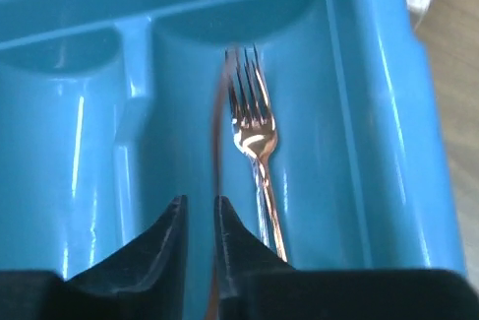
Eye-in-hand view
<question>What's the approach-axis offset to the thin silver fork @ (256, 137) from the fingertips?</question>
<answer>8.2 cm more.</answer>
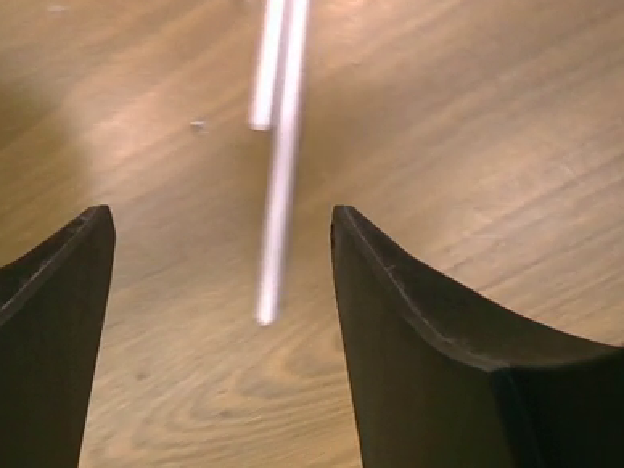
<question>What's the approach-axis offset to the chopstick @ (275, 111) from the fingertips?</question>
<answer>7.1 cm more.</answer>
